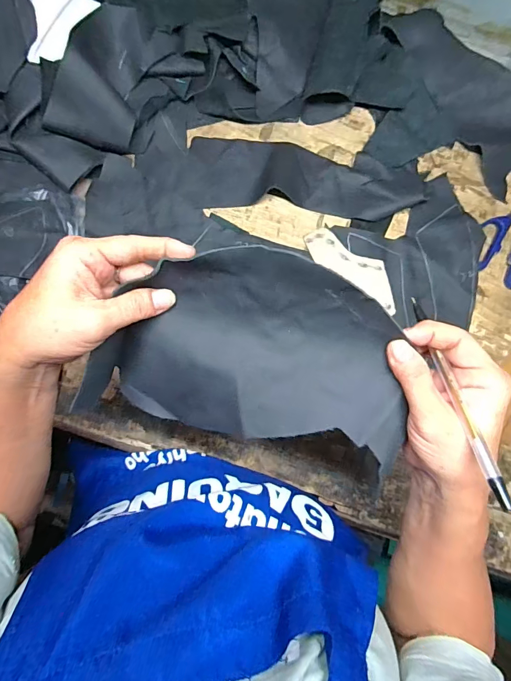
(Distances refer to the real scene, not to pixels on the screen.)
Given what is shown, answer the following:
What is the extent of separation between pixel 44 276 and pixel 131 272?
0.052 metres

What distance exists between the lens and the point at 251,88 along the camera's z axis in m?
0.464

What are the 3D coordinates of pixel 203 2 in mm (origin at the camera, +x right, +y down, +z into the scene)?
(-59, -385, 438)

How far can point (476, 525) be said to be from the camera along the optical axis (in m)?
0.255

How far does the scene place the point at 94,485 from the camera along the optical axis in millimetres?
448

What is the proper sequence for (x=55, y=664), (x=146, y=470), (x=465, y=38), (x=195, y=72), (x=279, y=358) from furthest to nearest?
(x=465, y=38) > (x=195, y=72) > (x=146, y=470) > (x=279, y=358) > (x=55, y=664)

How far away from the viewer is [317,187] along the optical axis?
470 millimetres

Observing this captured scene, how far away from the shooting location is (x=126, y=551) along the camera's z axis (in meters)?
0.247

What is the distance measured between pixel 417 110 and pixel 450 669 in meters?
0.562

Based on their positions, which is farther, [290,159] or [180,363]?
[290,159]

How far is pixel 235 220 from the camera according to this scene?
18.39 inches

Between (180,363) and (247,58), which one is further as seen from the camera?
(247,58)

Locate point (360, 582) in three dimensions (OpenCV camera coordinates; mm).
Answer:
(77, 177, 281)

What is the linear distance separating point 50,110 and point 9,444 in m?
0.347

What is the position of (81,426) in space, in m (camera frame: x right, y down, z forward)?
(-0.193, 0.095, 0.425)

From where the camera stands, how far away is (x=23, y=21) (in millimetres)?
387

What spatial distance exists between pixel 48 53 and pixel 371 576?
57.6cm

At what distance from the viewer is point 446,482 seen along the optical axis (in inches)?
9.53

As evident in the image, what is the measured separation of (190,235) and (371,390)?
0.299m

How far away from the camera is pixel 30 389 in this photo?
26.0 cm

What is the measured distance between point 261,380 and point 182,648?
15.7 centimetres

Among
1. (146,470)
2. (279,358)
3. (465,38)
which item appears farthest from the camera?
(465,38)

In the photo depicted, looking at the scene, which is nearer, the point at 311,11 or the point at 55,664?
the point at 55,664
